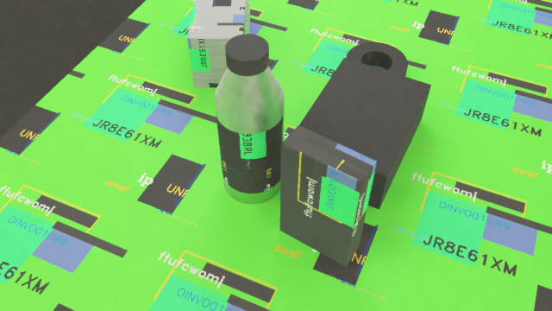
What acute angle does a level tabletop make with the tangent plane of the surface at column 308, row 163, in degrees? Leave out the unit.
90
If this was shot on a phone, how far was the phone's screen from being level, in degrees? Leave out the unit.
41
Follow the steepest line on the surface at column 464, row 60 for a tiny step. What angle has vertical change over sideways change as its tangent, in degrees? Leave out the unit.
0
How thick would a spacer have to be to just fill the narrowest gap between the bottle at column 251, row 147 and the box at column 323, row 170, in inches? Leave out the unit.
1
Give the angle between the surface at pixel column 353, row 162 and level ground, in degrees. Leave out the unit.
0
